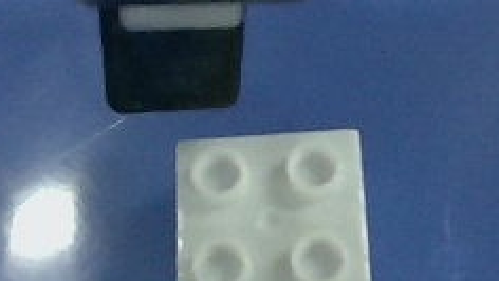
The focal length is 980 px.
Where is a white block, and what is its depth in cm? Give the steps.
Pixel: (271, 233)
Edges: (179, 240), (365, 231)
Size in the image = sqrt((365 - 179)**2 + (240 - 231)**2) = 186 px
Real size ~ 3.1 cm
Depth = focal length * real size / size in the image = 980 * 3.1 / 186 = 16.3 cm
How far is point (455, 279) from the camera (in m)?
0.179
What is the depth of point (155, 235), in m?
0.186
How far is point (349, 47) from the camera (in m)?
0.197
